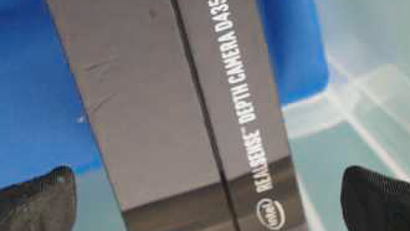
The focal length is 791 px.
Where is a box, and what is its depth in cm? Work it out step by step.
Position in the image: (173, 76)
Endpoints: (75, 78), (261, 20)
Size in pixels = √((261 − 75)² + (78 − 20)²) = 195 px
Actual size ≈ 5.2 cm
Depth = focal length × actual size ÷ size in pixels = 791 × 5.2 ÷ 195 = 21.1 cm
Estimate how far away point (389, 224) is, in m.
0.13
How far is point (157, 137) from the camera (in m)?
0.22
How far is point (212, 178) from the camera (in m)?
0.23
